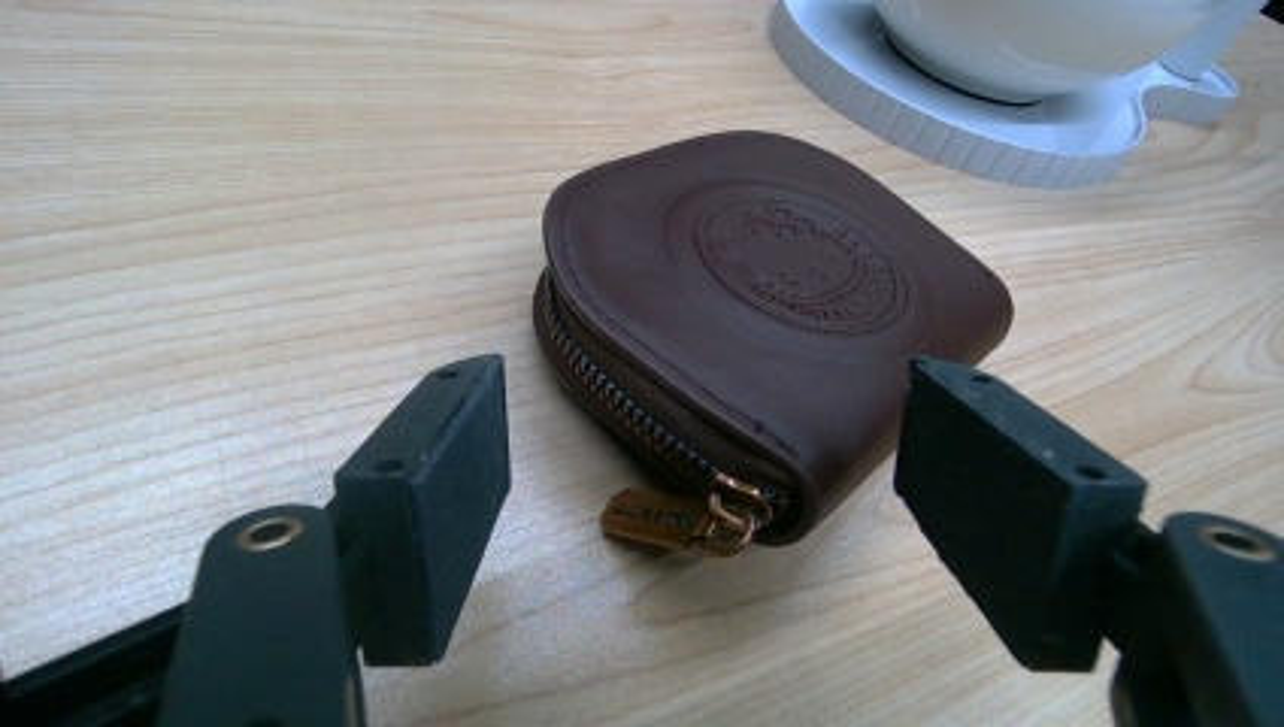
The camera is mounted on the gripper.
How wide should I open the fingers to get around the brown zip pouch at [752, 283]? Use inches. 3.3
